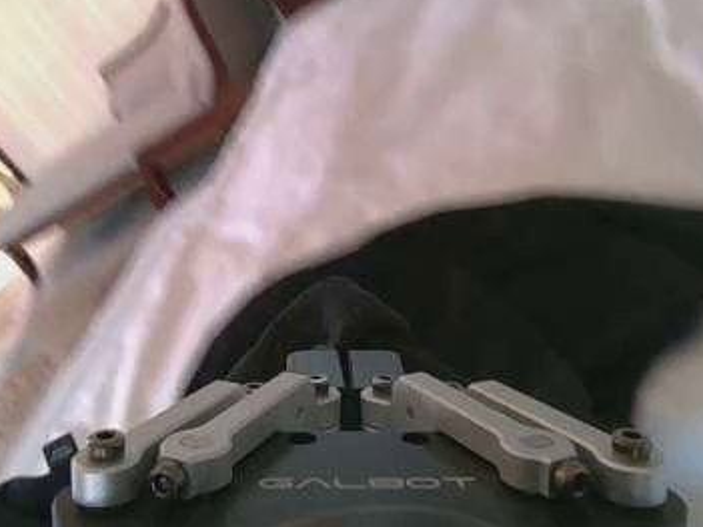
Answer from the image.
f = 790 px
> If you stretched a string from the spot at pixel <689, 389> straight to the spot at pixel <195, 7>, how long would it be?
It comes to 112.6 inches.
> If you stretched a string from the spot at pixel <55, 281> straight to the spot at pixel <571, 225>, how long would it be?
It comes to 144.7 inches.
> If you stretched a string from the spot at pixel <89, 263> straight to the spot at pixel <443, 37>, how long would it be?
It comes to 119.9 inches.
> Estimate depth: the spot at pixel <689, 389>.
Roughly 15.7 inches.
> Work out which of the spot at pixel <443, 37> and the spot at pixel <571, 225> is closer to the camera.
The spot at pixel <571, 225> is closest.
